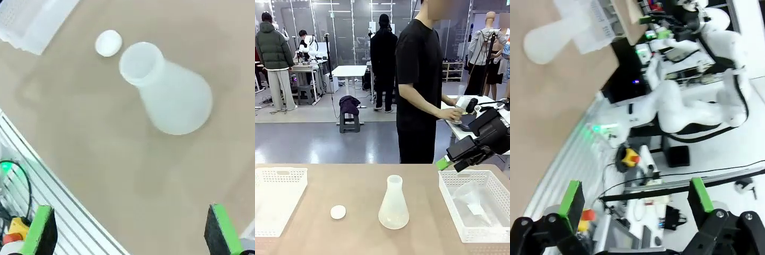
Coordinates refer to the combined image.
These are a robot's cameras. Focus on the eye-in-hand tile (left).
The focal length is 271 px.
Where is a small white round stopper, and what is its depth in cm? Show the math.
Position in the image: (107, 41)
Edges: (98, 53), (118, 33)
Size in pixels = sqrt((118 - 98)^2 + (53 - 33)^2) = 28 px
Actual size: about 5.5 cm
Depth = focal length * actual size / size in pixels = 271 * 5.5 / 28 = 53.2 cm
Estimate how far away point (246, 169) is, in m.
0.36
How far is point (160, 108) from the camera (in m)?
0.34
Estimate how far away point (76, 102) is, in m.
0.53
